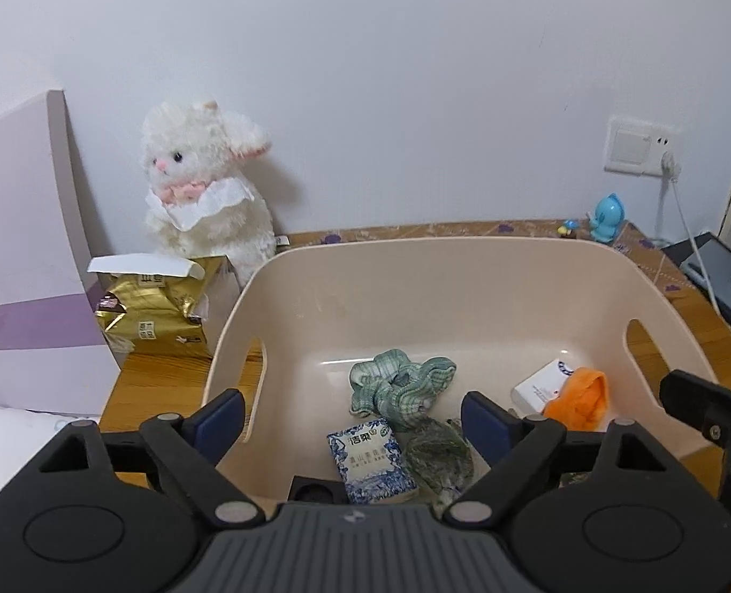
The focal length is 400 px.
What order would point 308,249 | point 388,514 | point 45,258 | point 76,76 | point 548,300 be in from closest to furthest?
1. point 388,514
2. point 308,249
3. point 548,300
4. point 76,76
5. point 45,258

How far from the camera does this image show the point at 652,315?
0.792 ft

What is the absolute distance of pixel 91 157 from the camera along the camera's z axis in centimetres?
45.2

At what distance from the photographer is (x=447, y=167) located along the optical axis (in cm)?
52.2

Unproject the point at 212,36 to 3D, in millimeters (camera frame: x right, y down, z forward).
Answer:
(-183, -317, 383)

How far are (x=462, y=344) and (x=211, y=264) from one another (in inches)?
10.30

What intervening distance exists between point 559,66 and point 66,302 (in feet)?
2.56

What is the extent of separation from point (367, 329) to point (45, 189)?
471mm

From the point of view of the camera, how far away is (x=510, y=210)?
1.866ft

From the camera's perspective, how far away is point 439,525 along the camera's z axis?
57 mm

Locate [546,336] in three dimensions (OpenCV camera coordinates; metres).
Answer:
(0.169, 0.037, 0.347)

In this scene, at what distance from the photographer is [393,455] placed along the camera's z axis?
257 mm

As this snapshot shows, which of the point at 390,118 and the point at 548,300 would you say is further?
the point at 390,118

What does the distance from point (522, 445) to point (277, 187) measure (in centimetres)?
50.1

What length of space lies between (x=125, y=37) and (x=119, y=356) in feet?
1.53

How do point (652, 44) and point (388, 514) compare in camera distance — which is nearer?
point (388, 514)

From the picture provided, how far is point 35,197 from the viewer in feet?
1.31

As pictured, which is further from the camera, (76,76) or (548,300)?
(76,76)

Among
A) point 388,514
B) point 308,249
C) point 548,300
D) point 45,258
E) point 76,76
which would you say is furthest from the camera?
point 45,258

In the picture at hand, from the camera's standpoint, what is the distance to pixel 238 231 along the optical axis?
0.43 m

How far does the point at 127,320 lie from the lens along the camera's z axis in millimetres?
358

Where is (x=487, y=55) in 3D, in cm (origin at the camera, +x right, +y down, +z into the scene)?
(15.7, -30.7, 42.6)

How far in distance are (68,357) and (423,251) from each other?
59.0 centimetres
